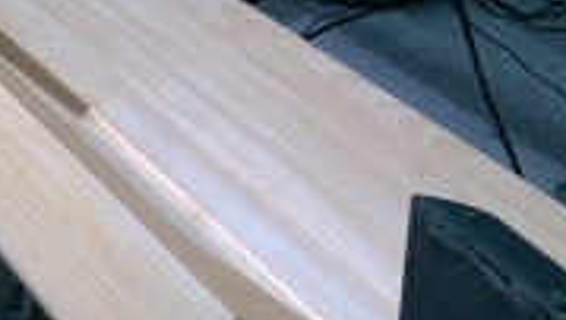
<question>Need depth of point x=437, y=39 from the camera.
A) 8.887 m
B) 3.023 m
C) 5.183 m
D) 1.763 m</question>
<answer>D</answer>
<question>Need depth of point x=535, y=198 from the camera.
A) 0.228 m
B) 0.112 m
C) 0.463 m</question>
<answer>C</answer>
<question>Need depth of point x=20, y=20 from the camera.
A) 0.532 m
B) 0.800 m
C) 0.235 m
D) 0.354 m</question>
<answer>A</answer>
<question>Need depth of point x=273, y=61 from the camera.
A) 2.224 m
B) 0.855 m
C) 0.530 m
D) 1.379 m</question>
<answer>C</answer>
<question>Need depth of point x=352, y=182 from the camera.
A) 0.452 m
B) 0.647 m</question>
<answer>A</answer>
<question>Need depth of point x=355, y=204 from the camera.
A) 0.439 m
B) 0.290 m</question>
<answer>A</answer>
